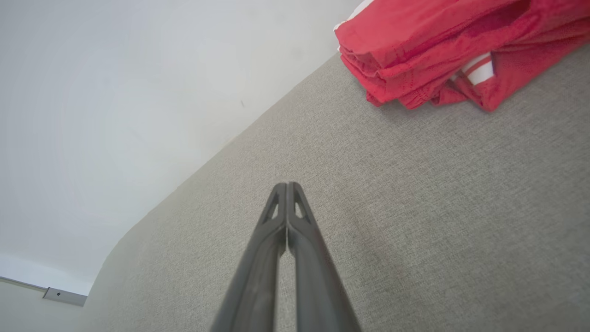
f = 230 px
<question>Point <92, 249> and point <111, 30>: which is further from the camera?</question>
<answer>Point <92, 249>.</answer>
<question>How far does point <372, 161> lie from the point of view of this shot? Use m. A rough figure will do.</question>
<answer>0.19 m.</answer>
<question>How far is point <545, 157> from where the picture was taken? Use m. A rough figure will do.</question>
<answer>0.12 m.</answer>
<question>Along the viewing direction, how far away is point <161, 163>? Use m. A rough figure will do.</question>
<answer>0.67 m.</answer>
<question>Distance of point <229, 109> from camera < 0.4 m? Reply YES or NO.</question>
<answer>NO.</answer>
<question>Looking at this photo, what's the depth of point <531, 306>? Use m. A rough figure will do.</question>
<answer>0.10 m.</answer>
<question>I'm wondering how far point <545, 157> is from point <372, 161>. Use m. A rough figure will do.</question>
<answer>0.11 m.</answer>
